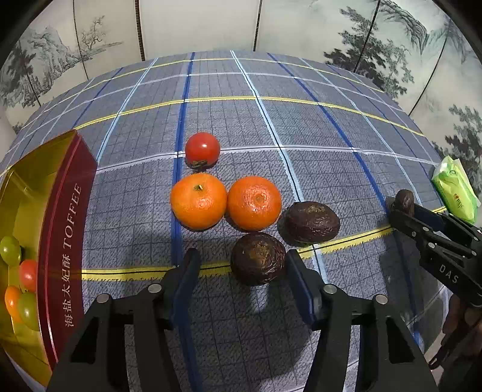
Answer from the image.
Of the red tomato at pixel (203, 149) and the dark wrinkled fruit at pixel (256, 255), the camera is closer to the dark wrinkled fruit.
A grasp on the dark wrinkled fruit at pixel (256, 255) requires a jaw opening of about 1.3 inches.
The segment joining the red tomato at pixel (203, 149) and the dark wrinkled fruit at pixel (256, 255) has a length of 3.6 inches.
